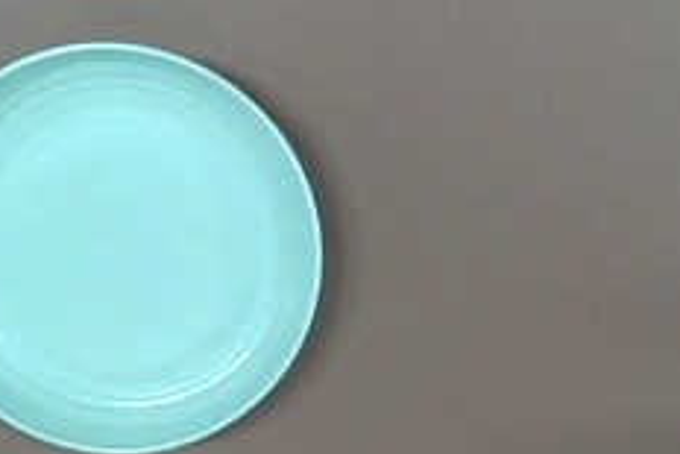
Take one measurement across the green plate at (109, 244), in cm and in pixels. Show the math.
Actual span ~ 19.8 cm
Edges: (112, 45), (112, 452)
Apparent span = 452 - 45 = 407 px
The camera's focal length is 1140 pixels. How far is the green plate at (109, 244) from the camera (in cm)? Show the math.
Distance from the camera = focal length * actual span / apparent span = 1140 * 19.8 / 407 = 55.5 cm
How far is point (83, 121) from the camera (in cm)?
54.1
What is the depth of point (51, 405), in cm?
56.4
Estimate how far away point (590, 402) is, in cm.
57.6
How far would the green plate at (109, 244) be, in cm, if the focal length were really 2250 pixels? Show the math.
Distance from the camera = focal length * actual span / apparent span = 2250 * 19.8 / 407 = 109.5 cm
